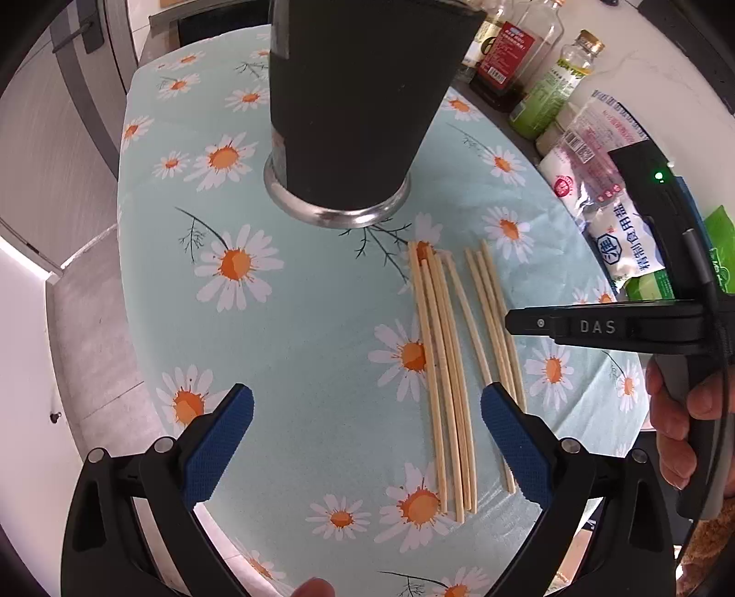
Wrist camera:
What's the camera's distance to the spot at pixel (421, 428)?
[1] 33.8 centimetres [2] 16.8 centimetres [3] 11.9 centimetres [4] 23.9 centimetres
[2]
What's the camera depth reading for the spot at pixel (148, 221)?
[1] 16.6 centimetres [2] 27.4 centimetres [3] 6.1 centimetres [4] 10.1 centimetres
[1]
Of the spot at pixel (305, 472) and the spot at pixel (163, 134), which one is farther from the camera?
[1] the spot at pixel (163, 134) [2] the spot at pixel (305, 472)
[1]
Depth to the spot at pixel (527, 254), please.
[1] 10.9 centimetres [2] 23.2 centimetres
[2]
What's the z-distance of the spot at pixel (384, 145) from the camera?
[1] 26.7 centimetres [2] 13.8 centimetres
[2]
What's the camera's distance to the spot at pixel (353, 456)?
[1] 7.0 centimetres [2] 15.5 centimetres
[2]
